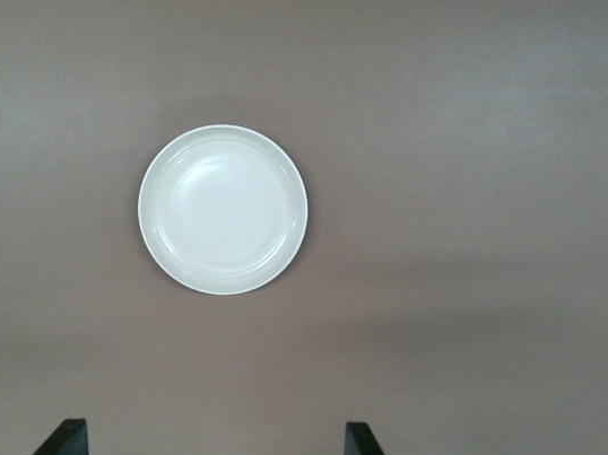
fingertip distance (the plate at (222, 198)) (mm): 394
